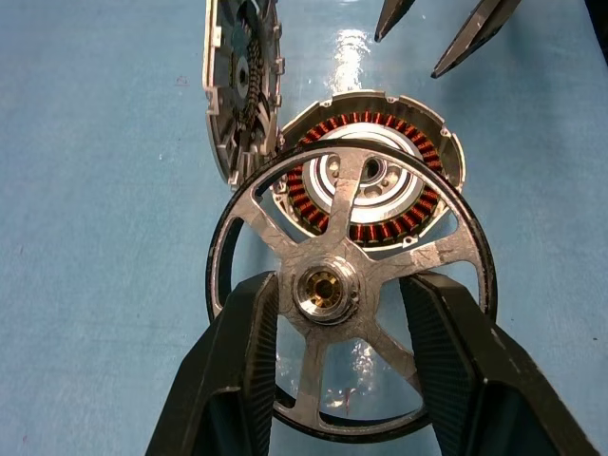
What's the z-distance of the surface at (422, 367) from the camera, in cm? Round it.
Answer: approximately 9 centimetres
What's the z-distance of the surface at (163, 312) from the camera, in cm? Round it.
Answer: approximately 19 centimetres
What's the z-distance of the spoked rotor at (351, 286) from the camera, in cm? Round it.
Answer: approximately 10 centimetres
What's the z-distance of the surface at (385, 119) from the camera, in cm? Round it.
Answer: approximately 20 centimetres
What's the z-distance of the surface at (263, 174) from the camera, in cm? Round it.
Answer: approximately 11 centimetres
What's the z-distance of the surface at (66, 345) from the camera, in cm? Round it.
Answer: approximately 19 centimetres
